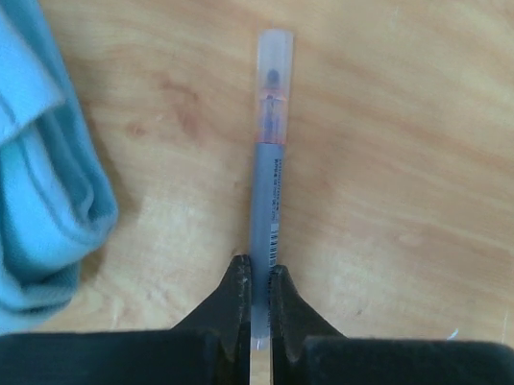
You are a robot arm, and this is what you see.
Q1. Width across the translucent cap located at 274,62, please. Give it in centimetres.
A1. 1.2 cm

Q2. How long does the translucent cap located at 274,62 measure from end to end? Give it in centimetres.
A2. 2.2 cm

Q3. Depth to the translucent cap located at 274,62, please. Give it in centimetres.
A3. 13.4 cm

